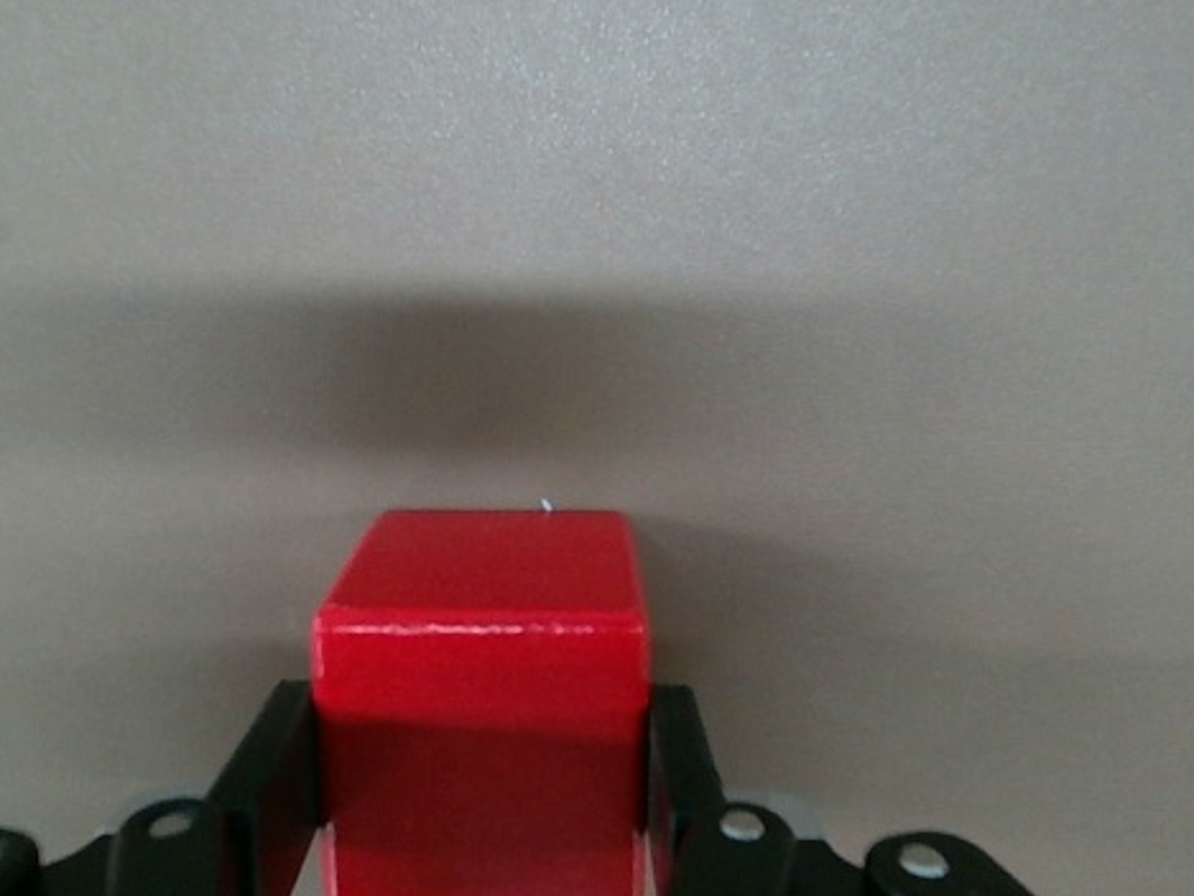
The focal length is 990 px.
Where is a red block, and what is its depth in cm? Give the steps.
Location: (480, 639)
Edges: (317, 710), (644, 710)
Size in the image = 644 - 317 = 327 px
Real size ≈ 4.7 cm
Distance from the camera = focal length × real size / size in the image = 990 × 4.7 / 327 = 14.2 cm
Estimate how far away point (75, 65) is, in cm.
16.8
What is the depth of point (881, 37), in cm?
16.6
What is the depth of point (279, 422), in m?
0.180
